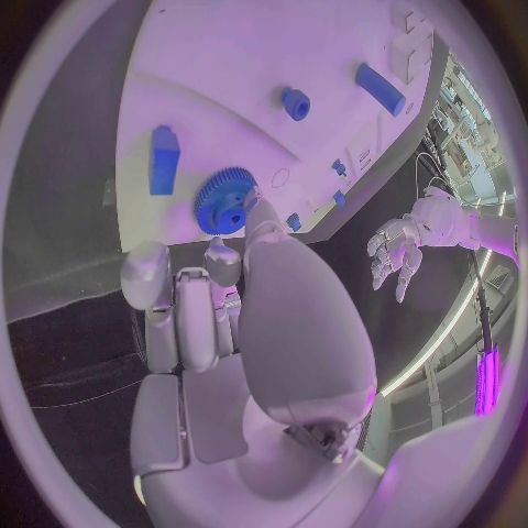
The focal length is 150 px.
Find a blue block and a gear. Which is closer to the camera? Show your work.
Blue block: pixel (164, 160), depth ≈ 5.1 cm
Gear: pixel (226, 200), depth ≈ 11.1 cm
Compare the depths: 5.1 < 11.1
Answer: blue block
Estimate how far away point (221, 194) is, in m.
0.11
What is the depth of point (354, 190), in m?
0.33
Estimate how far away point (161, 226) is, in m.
0.11
